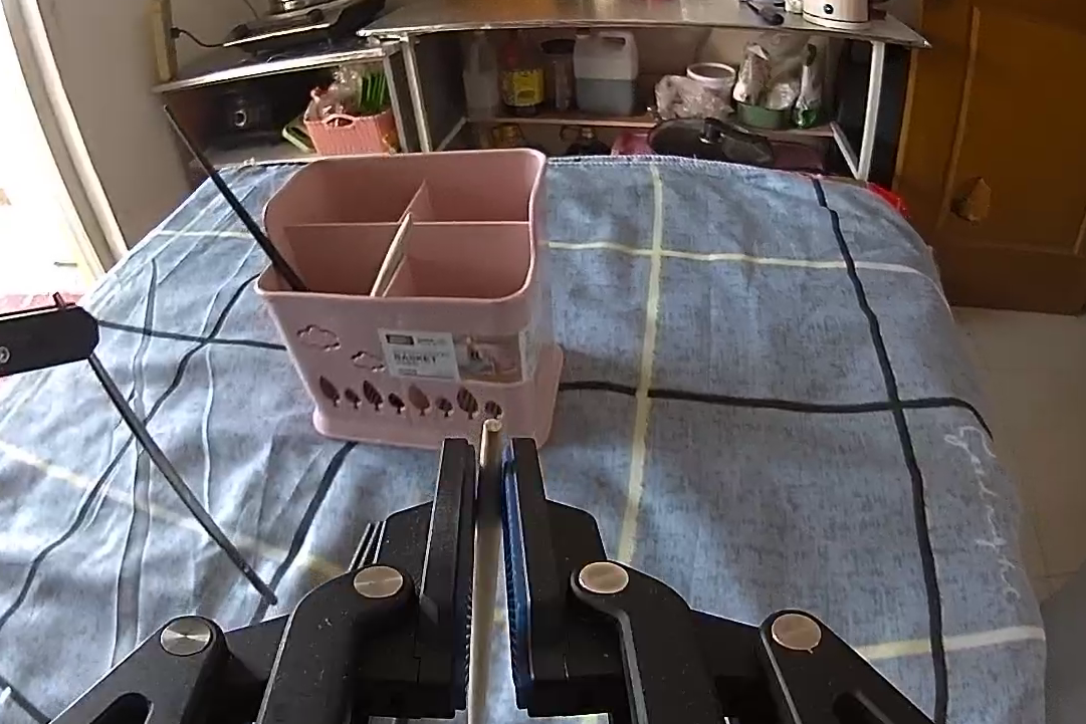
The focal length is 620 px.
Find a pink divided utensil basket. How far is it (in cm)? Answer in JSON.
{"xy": [414, 302], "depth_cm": 29.1}
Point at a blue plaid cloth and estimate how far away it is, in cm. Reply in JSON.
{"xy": [767, 392], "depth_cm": 34.8}
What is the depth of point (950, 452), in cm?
27.9
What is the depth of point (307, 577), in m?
0.29
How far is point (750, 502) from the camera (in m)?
0.29
